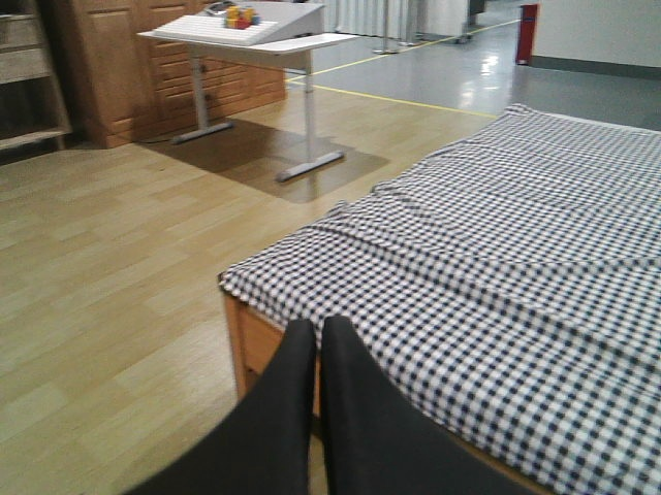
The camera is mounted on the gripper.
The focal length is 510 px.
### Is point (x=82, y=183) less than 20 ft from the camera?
Yes.

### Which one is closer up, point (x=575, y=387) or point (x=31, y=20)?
point (x=575, y=387)

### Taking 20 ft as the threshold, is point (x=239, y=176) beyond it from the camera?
No.

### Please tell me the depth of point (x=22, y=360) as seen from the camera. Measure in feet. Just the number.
5.0

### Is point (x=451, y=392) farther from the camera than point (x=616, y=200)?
No.

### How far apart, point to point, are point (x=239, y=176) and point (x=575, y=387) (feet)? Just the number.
7.4

